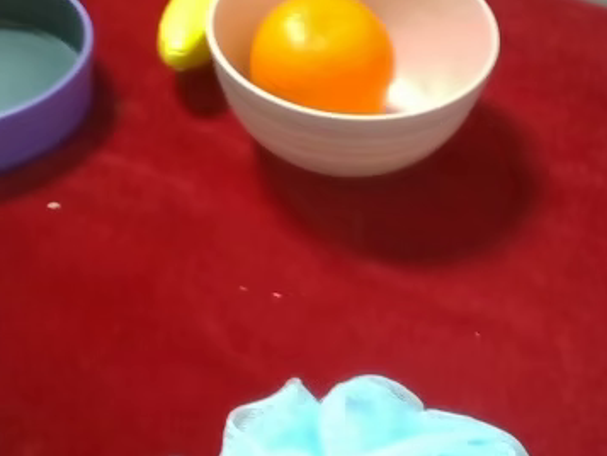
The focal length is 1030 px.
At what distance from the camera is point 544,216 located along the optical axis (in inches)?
21.09

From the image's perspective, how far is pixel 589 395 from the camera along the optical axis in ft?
1.510

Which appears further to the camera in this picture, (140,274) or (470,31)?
(470,31)

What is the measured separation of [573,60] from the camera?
62.9 cm

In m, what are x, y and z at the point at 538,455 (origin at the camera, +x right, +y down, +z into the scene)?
(0.099, 0.096, 0.439)

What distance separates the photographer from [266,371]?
462 mm

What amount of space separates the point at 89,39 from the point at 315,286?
18.9 cm

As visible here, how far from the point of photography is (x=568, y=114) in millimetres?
593

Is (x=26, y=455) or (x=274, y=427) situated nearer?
(x=274, y=427)

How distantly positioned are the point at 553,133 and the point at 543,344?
0.498 ft

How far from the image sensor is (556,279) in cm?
50.7

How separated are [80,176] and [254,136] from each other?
3.64 inches

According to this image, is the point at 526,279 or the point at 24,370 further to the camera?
the point at 526,279

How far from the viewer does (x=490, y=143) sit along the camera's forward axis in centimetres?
57.3

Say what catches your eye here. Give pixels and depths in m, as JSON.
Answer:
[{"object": "pink bowl", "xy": [442, 62], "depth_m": 0.596}, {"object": "orange", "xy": [322, 50], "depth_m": 0.512}]

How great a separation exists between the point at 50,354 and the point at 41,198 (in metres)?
0.099

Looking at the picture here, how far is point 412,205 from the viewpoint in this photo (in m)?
0.538

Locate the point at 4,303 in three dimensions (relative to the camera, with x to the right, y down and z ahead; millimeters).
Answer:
(-137, 35, 483)
